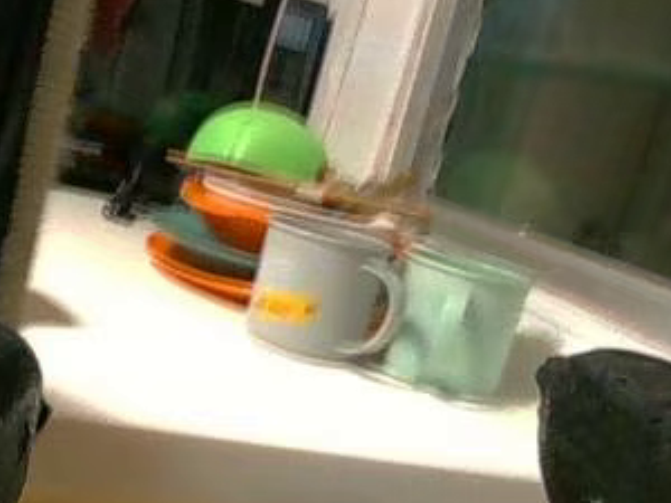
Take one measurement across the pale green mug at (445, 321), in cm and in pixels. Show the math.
Physical size ~ 7.0 cm
Opposite edges: (403, 310), (513, 339)
Size in pixels = sqrt((513 - 403)**2 + (339 - 310)**2) = 114 px
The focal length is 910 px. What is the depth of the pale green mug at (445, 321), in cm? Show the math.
Distance from the camera = focal length * physical size / size in pixels = 910 * 7.0 / 114 = 55.9 cm
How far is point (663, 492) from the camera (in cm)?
7.6
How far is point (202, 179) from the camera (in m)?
0.699
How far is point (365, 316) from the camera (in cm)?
53.3
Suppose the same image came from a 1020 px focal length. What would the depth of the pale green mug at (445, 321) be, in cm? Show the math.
Distance from the camera = focal length * physical size / size in pixels = 1020 * 7.0 / 114 = 62.6 cm
